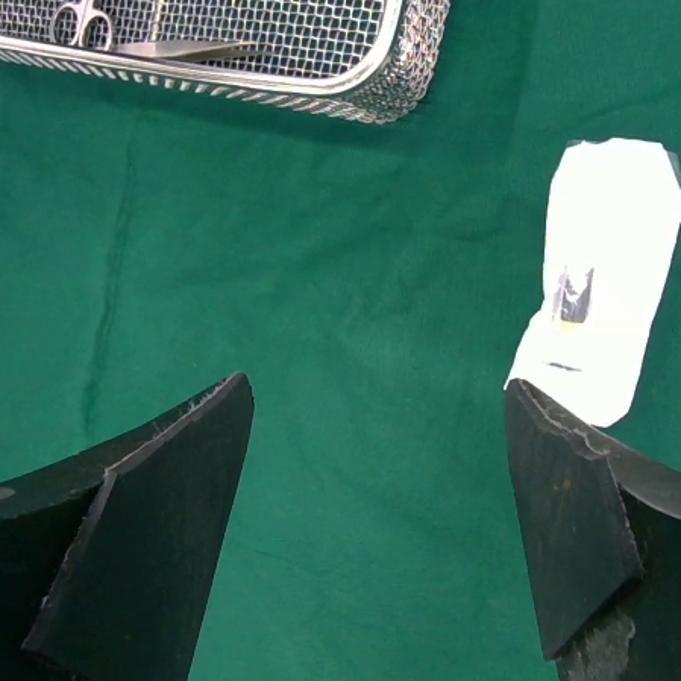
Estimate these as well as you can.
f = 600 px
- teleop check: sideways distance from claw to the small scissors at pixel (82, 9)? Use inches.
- Left 7.1 in
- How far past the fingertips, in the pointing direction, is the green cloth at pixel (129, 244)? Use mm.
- 172 mm
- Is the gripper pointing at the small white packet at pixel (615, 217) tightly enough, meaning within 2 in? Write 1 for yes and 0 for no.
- 0
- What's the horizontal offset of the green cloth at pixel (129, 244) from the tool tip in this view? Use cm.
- Left 15.3 cm
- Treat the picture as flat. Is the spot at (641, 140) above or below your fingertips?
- Above
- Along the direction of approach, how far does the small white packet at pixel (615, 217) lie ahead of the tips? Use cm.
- 10.3 cm
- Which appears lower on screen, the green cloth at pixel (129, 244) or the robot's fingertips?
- The robot's fingertips
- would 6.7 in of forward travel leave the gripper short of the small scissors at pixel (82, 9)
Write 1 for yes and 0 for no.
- 1
